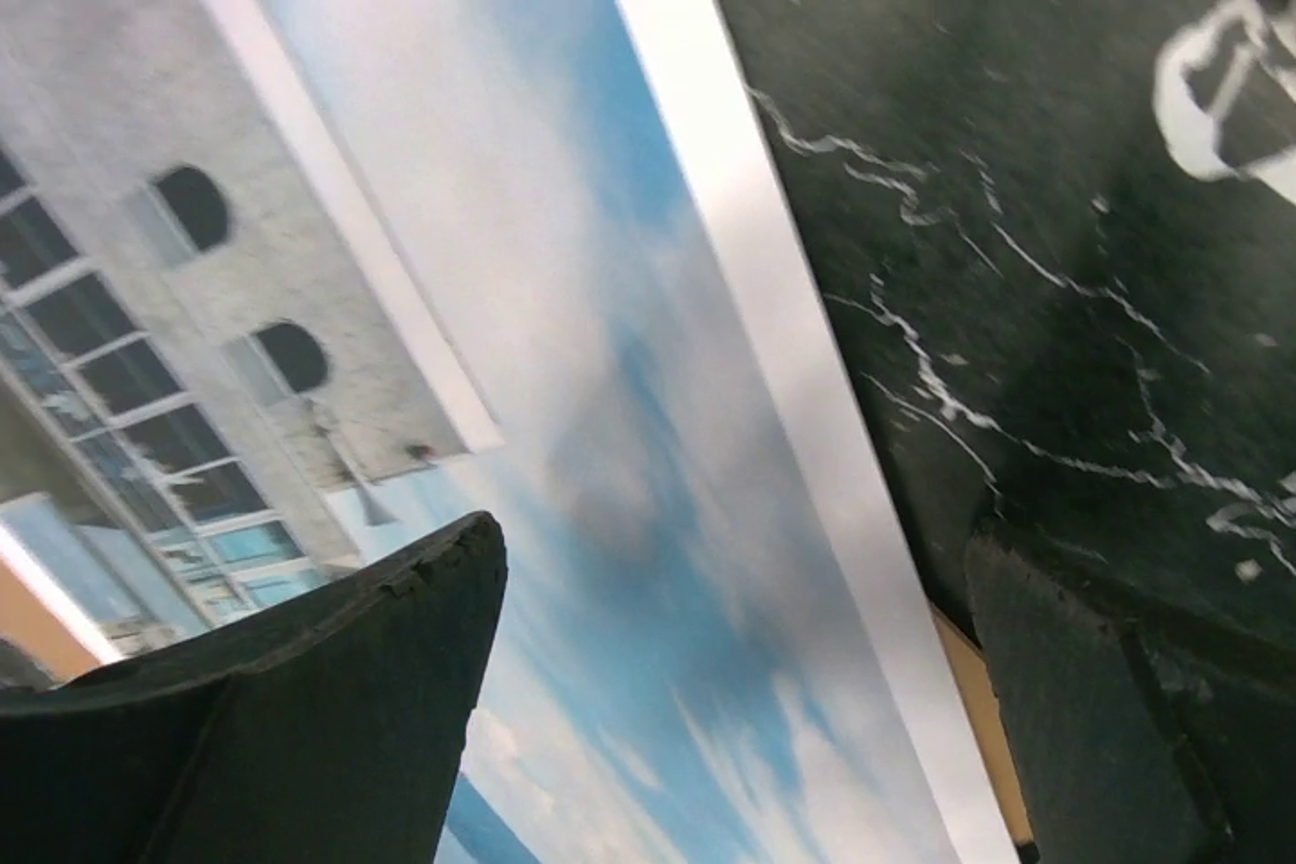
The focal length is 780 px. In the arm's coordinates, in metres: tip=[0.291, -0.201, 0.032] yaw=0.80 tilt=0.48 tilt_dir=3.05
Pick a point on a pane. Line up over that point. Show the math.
Pane: at (126, 377)
Spot straight below the gripper: (749, 504)
Offset right in the image ≈ -0.165 m
Offset up in the image ≈ 0.006 m
Image right, in the arm's axes = (cos(yaw), sin(yaw)) = (cos(0.80), sin(0.80)) = (0.697, 0.717)
Image up, in the arm's axes = (-sin(yaw), cos(yaw)) = (-0.717, 0.697)
Move = offset right · image right + offset up · image up = -0.165 · (0.697, 0.717) + 0.006 · (-0.717, 0.697) = (-0.119, -0.114) m
New position = tip + move = (0.291, -0.201) + (-0.119, -0.114) = (0.172, -0.315) m
Length of the move = √((-0.119)² + (-0.114)²) = 0.165 m
Already lined up (within 0.02 m)? 0.165 ≥ 0.02, so no
